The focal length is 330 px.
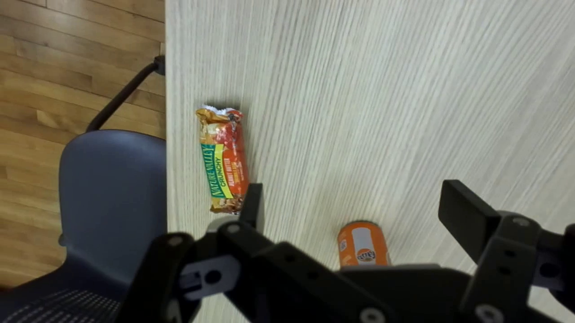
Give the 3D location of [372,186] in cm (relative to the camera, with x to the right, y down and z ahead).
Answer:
(9.1, 3.2, 36.6)

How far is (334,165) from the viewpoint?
355 mm

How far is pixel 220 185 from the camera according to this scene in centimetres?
34.3

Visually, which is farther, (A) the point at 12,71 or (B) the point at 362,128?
(A) the point at 12,71

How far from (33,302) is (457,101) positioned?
34.64 inches

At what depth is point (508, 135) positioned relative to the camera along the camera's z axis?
0.329m

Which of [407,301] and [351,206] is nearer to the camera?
[407,301]

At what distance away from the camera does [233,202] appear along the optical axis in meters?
0.354

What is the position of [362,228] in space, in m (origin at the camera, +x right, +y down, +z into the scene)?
(0.084, 0.082, 0.380)

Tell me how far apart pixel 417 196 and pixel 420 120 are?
3.72 inches

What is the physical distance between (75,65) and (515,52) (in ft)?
3.899

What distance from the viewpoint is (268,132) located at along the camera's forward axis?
339mm

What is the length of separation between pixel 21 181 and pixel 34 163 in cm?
12.8

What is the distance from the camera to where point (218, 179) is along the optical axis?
34.0 cm

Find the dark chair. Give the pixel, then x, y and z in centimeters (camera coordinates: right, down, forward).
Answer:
[112,193], at (-39.3, 7.9, 72.5)

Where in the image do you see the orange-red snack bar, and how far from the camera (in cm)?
(224, 162), 32.8 cm

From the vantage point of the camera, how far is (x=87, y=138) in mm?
660

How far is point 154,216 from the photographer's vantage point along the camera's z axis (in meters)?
0.746

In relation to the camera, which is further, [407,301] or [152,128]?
[152,128]
